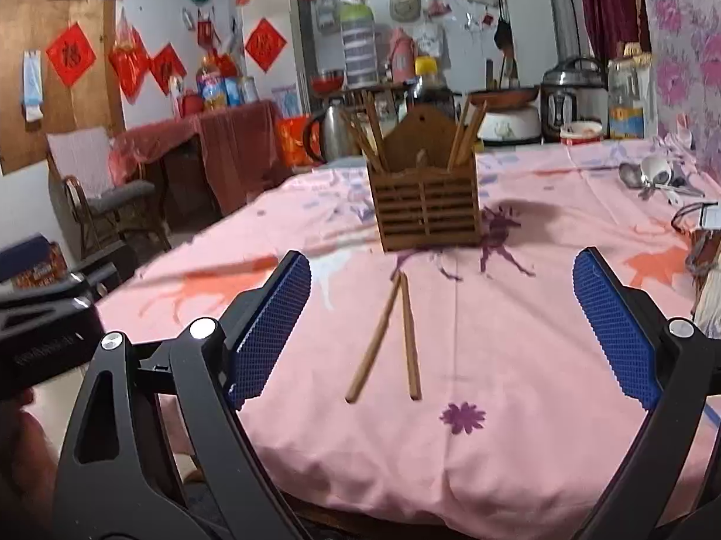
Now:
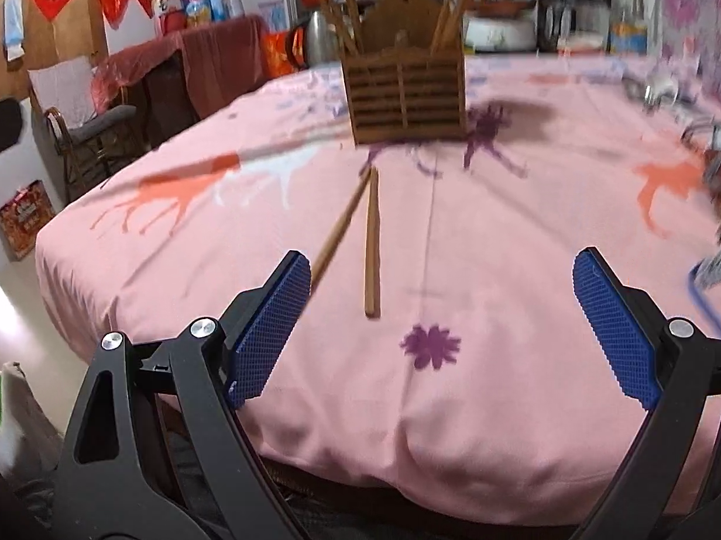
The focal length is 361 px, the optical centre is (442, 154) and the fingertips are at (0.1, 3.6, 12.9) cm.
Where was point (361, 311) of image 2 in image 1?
[407, 394]
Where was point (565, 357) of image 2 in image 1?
[565, 421]
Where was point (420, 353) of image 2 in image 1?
[455, 423]
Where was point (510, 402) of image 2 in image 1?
[524, 453]
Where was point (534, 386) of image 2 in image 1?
[542, 442]
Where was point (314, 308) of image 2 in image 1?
[369, 393]
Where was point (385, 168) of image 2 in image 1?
[412, 273]
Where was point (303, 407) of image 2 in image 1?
[369, 466]
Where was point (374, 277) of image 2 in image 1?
[414, 368]
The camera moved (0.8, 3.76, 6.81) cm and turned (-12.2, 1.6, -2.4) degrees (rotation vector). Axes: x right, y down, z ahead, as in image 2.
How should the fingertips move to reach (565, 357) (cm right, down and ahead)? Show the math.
In image 1: (565, 421)
Lens distortion: too large to triangulate
Estimated depth ≈ 16.1 cm
Right of the camera ≈ 6.5 cm
Down from the camera ≈ 10.8 cm
From the fingertips = (right, down, depth) - fingertips = (6.5, 10.8, 16.1) - (0.1, 3.6, 12.9) = (6.4, 7.2, 3.2) cm
Between the fingers? no
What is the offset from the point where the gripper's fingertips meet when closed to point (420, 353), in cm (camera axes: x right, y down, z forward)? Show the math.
In image 1: (455, 423)
Lens distortion: too large to triangulate
Estimated depth ≈ 17.5 cm
Right of the camera ≈ -1.2 cm
Down from the camera ≈ 10.8 cm
From the fingertips = (right, down, depth) - fingertips = (-1.2, 10.8, 17.5) - (0.1, 3.6, 12.9) = (-1.3, 7.2, 4.6) cm
Between the fingers? no
